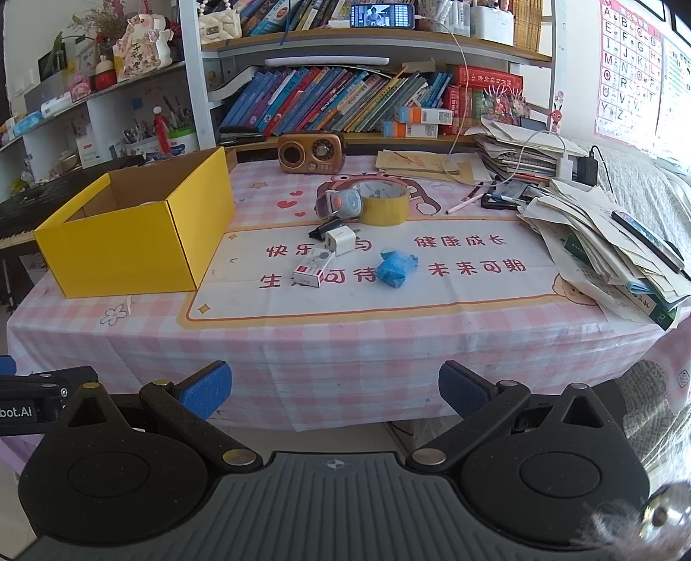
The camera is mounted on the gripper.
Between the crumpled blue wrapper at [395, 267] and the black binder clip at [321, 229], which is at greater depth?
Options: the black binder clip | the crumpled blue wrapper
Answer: the black binder clip
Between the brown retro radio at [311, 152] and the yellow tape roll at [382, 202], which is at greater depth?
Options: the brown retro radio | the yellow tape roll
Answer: the brown retro radio
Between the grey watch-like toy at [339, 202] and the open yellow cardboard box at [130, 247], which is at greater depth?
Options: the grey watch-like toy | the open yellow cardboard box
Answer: the grey watch-like toy
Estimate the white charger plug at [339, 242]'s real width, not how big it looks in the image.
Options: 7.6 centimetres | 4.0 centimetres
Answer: 4.0 centimetres
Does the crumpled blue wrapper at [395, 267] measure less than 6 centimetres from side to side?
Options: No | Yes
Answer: Yes
